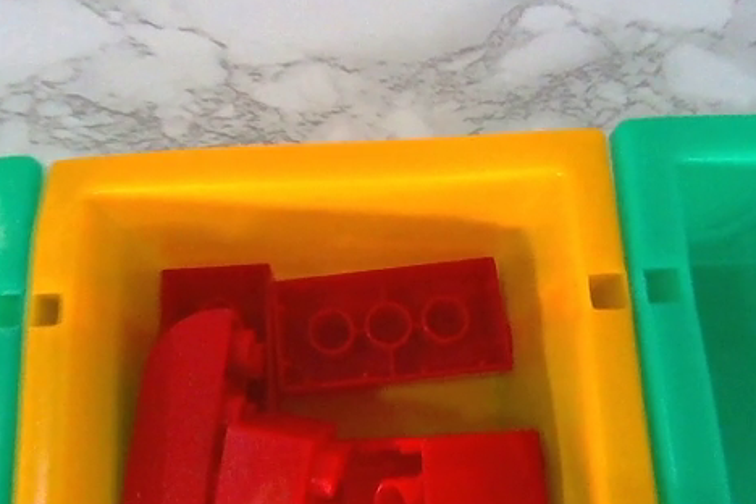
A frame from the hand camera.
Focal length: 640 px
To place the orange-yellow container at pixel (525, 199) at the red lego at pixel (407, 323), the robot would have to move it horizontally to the left in the image.
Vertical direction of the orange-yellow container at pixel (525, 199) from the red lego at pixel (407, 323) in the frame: up
